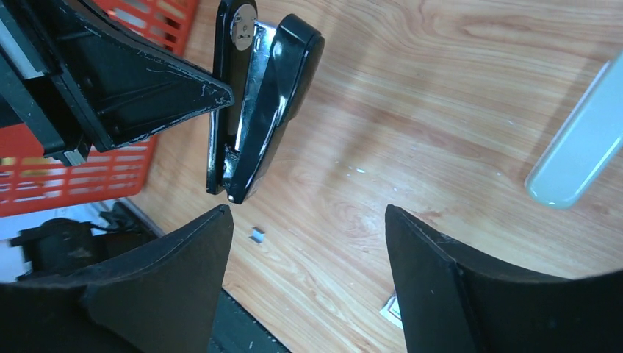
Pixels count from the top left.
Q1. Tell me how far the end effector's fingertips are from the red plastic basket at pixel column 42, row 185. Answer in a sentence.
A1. The straight-line distance between the gripper tips and the red plastic basket is 37.4 cm.

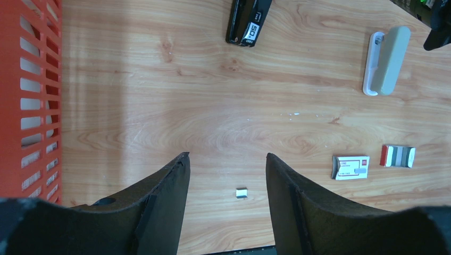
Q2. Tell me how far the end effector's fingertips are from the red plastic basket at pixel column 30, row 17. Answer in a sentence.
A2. The straight-line distance between the gripper tips and the red plastic basket is 18.9 cm.

